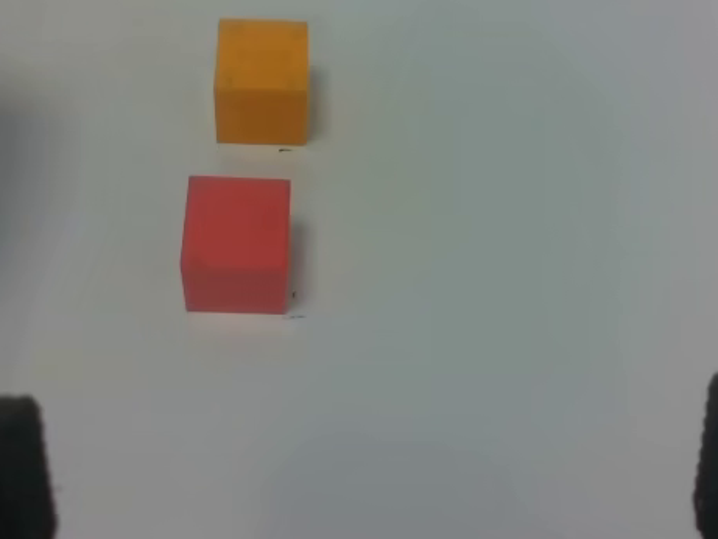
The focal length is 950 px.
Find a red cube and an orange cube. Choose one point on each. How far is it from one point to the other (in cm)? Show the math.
Red cube: at (237, 243), depth ≈ 36.2 cm
Orange cube: at (262, 81), depth ≈ 41.1 cm
Difference in the image plane ≈ 6.8 cm
Depth difference = 41.1 - 36.2 = 4.9 cm
Total distance = √(difference in the image plane² + depth difference²) = √(6.8² + 4.9²) = 8.4 cm
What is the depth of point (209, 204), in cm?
37.1
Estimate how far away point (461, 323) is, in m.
0.396
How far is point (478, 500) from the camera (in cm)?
35.1
